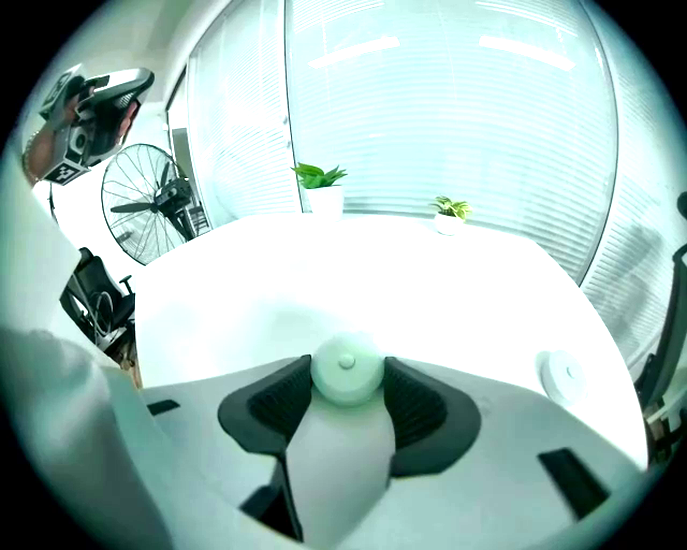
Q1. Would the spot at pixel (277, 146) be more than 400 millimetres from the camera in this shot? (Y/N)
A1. Y

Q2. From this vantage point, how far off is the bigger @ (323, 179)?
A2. Relative to the camera, the bigger @ (323, 179) sits at a depth of 367 millimetres.

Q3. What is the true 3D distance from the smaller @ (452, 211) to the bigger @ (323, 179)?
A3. Taking depth into account, the smaller @ (452, 211) and the bigger @ (323, 179) are 304 millimetres apart.

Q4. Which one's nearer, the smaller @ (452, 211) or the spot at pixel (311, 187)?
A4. The smaller @ (452, 211) and the spot at pixel (311, 187) differ in depth, and the closer of them is the smaller @ (452, 211).

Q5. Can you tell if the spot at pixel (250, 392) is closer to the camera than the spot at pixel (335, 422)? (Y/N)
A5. Y

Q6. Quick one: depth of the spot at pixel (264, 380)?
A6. The z-distance from the camera to the spot at pixel (264, 380) is 64 millimetres.

